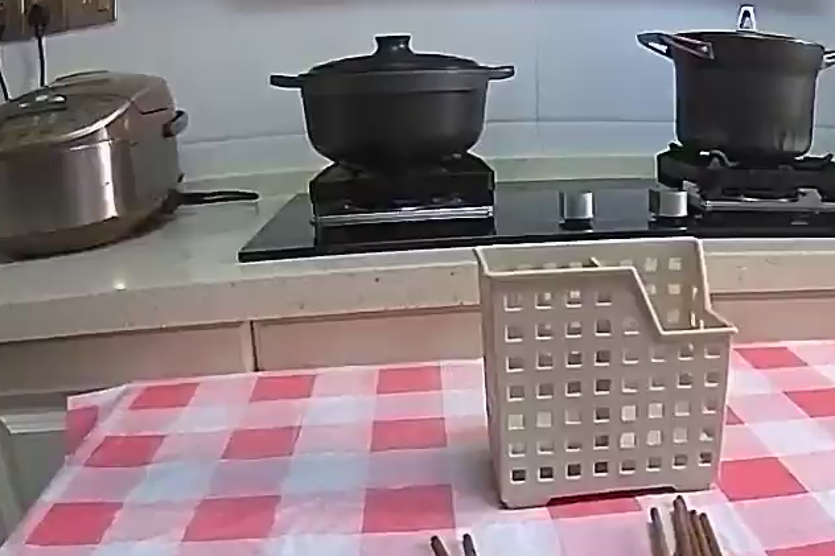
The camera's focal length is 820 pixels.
**Question:** Which border of the image, left or right, is nearer to the white basket at pixel (605, 344)?
**Answer:** Right.

**Question:** If the robot was trying to centre the white basket at pixel (605, 344), did its aim overshoot to the left?
**Answer:** Yes.

